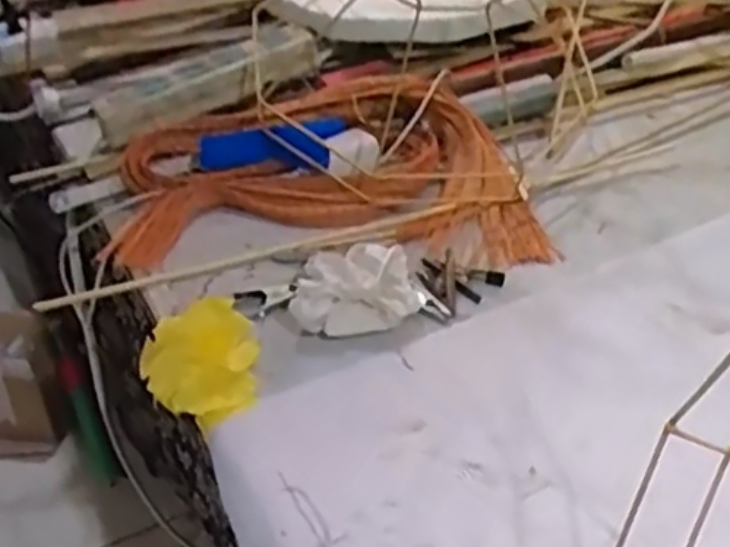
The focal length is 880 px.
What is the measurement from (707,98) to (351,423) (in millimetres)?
625

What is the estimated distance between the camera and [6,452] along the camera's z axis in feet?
5.398

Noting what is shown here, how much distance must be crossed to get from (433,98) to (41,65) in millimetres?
552

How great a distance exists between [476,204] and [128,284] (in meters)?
0.313

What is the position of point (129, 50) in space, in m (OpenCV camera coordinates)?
(-0.309, -0.293, 1.162)

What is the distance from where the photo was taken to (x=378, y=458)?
56.0 cm

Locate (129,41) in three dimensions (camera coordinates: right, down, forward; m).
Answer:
(-0.307, -0.302, 1.151)

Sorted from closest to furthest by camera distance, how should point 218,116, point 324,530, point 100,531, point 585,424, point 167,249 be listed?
1. point 324,530
2. point 585,424
3. point 167,249
4. point 218,116
5. point 100,531

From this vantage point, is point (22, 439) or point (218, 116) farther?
point (22, 439)

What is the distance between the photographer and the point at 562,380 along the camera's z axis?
0.620 meters

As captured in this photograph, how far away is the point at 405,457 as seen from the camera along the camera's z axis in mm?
560

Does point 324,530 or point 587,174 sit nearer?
point 324,530

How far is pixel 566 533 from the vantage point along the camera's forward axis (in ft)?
1.701

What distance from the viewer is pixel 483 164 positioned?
0.821m

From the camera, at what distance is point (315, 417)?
59.2 cm

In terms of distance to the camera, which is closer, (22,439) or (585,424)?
(585,424)

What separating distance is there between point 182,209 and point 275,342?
0.210 m

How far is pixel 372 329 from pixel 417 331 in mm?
35

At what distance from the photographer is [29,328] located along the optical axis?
5.286ft

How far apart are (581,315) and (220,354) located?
0.276 meters

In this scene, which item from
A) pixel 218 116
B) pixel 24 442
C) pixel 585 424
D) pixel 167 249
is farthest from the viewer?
pixel 24 442

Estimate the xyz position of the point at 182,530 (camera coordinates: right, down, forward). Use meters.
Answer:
(-0.307, 0.431, 1.468)

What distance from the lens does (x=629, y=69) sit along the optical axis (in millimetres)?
983
